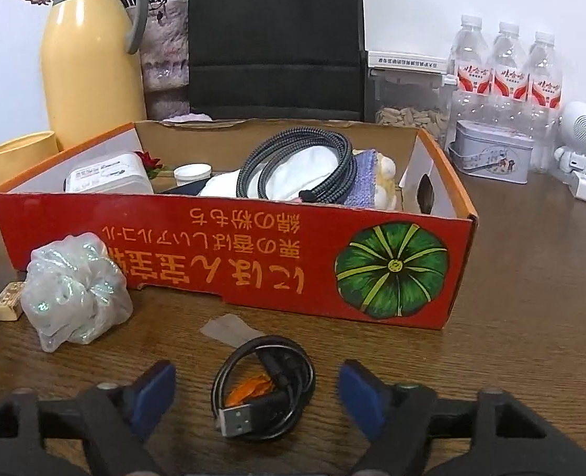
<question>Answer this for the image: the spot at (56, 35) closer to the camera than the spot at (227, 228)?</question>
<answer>No.</answer>
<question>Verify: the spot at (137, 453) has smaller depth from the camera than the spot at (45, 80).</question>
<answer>Yes.</answer>
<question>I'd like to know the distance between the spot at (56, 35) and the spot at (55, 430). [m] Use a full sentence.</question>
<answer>The straight-line distance between the spot at (56, 35) and the spot at (55, 430) is 0.493 meters.</answer>
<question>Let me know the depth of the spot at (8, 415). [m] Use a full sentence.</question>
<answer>Relative to the camera, the spot at (8, 415) sits at a depth of 0.065 meters.</answer>
